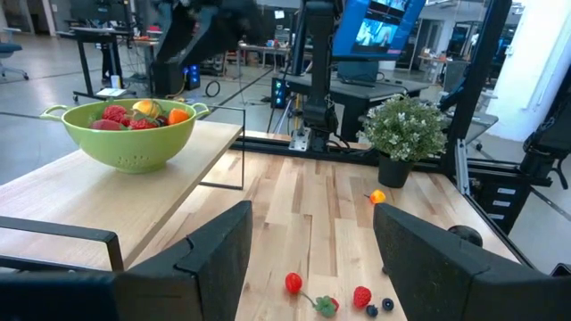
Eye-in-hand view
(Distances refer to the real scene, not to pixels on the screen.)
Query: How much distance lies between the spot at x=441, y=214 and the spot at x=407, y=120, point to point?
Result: Around 8.2 in
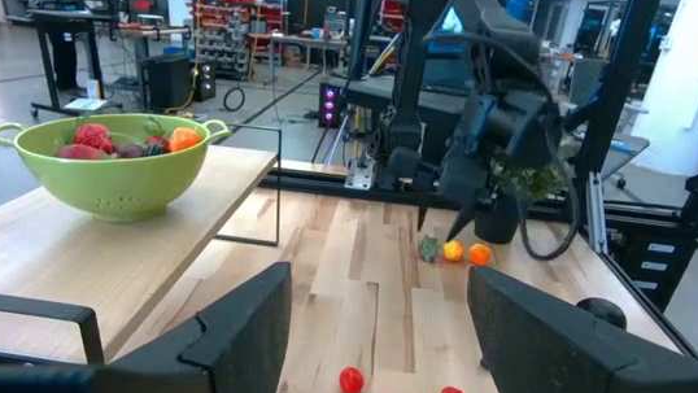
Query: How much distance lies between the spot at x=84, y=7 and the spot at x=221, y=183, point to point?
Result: Around 150.0 in
